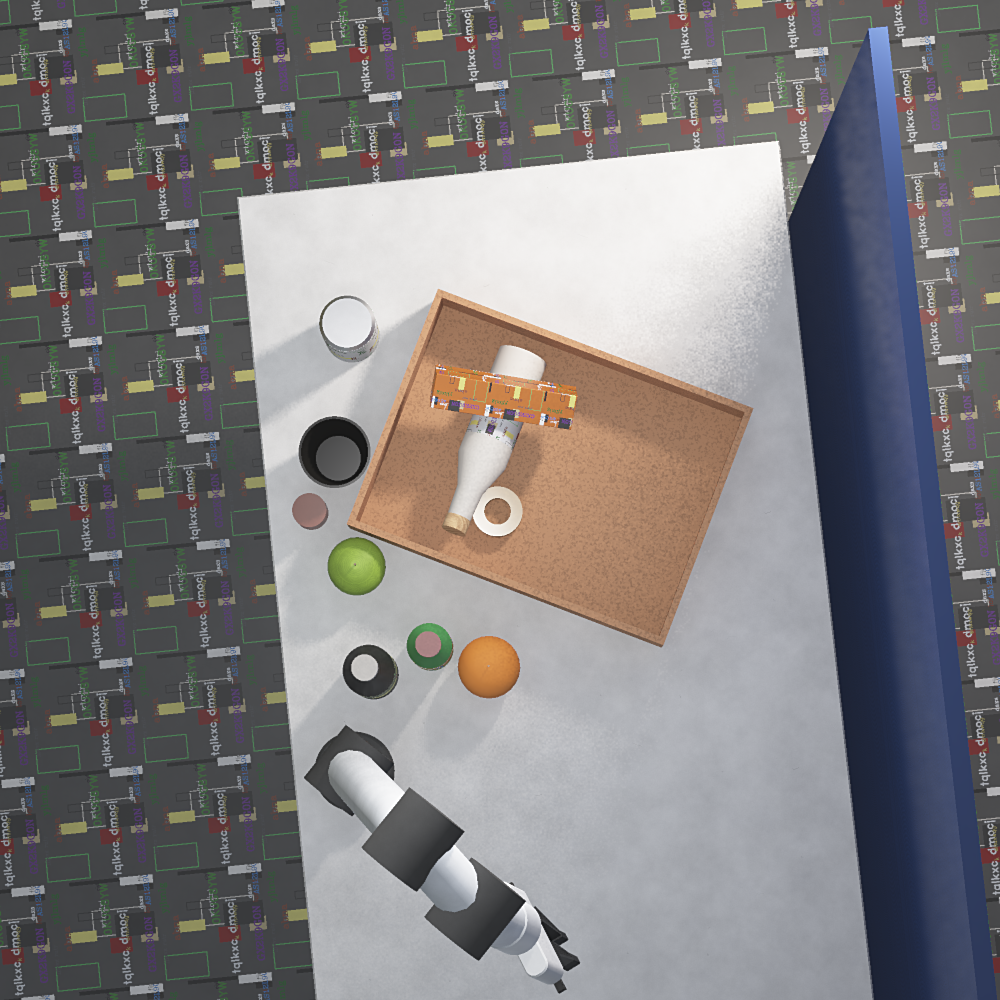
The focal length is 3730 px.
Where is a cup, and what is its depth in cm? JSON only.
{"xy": [334, 452], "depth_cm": 448.8}
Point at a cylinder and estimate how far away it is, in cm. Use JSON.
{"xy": [310, 511], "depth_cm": 444.0}
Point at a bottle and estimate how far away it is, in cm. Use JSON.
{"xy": [488, 443], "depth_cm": 440.5}
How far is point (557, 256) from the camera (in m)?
4.51
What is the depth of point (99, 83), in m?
5.42
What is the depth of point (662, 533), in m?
4.48
